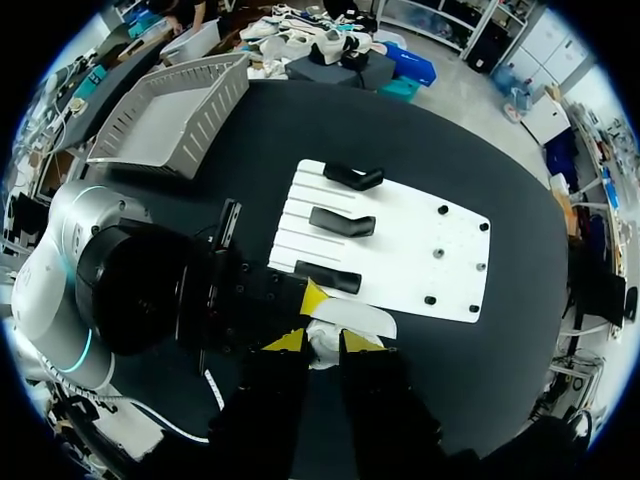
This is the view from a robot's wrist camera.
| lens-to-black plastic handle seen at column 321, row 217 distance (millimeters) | 220 |
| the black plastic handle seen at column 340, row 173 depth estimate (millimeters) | 231 |
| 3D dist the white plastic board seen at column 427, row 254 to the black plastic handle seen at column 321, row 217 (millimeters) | 141 |
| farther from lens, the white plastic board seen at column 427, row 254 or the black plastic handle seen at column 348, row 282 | white plastic board |
